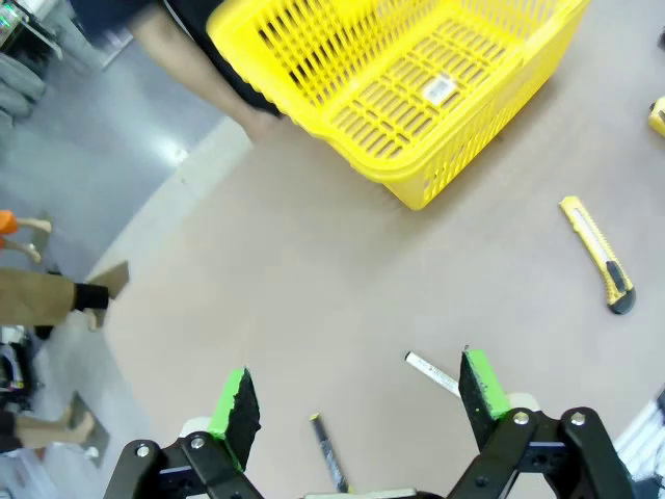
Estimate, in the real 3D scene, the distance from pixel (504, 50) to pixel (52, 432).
approx. 225.9 cm
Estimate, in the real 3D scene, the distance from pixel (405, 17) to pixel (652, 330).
approx. 49.2 cm
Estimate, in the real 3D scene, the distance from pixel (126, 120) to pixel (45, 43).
approx. 238.7 cm
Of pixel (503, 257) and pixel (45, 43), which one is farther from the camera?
pixel (45, 43)
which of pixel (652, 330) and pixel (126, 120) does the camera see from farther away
pixel (126, 120)
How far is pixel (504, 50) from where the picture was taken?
approx. 41.7 cm
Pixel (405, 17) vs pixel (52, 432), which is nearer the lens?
pixel (405, 17)
